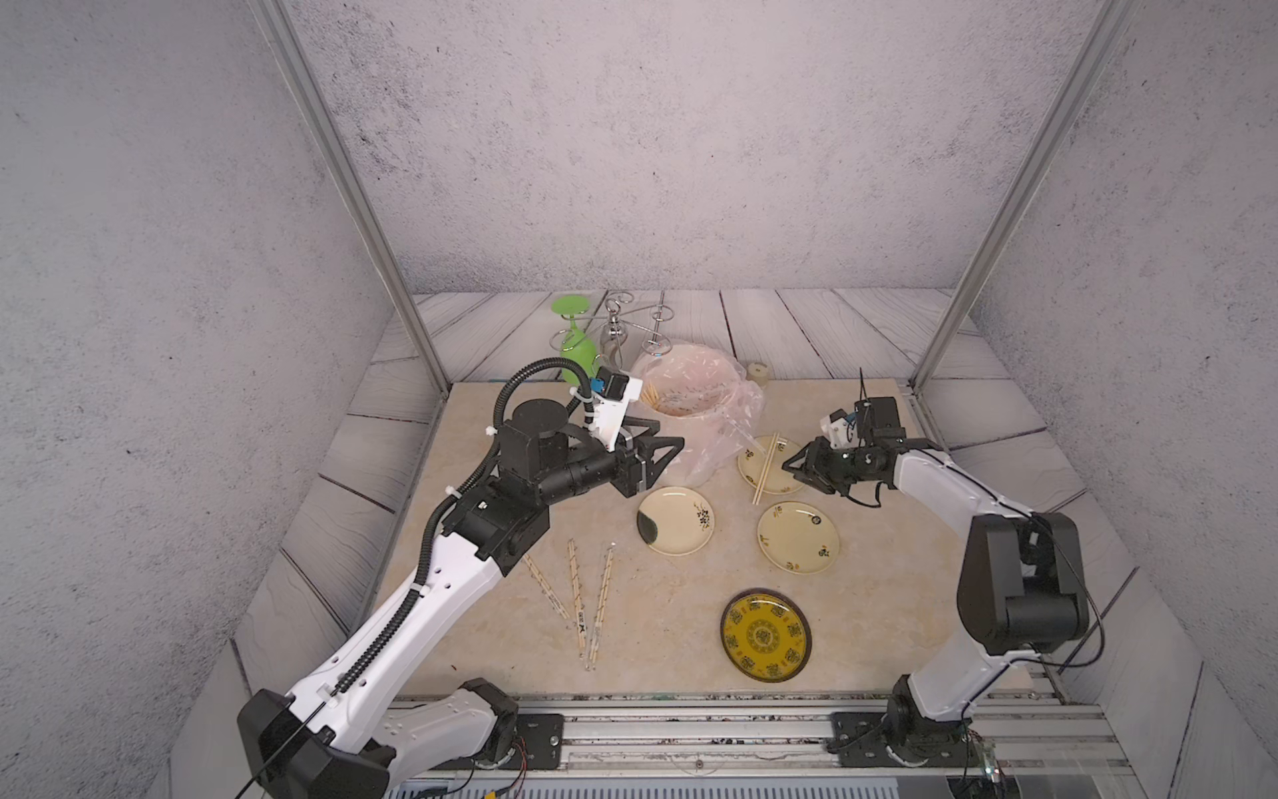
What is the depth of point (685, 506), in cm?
100.1
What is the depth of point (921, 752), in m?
0.684
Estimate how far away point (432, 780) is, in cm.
71.4
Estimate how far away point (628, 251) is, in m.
1.016
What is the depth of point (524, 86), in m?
0.794
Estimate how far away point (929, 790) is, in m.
0.710
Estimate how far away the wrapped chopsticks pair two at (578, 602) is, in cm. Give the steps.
Opposite edges: (571, 541), (584, 663)
Real span ~ 21.2 cm
Span in the image = sqrt((584 - 571)**2 + (663 - 541)**2) = 123 px
Focal length ~ 500 px
Depth = focal length * real span / span in the image = 500 * 21.2 / 123 = 86.2 cm
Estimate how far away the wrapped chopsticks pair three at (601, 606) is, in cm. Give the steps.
Opposite edges: (589, 670), (613, 542)
Real span ~ 22.3 cm
Span in the image = sqrt((613 - 589)**2 + (670 - 542)**2) = 130 px
Depth = focal length * real span / span in the image = 500 * 22.3 / 130 = 85.8 cm
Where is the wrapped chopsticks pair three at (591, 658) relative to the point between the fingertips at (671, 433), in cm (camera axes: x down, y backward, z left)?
37.4, -16.6, 12.6
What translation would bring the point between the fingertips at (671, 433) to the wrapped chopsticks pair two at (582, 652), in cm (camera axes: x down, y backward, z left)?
36.6, -17.2, 14.1
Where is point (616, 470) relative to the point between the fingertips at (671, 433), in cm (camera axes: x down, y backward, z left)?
4.2, 6.5, 6.8
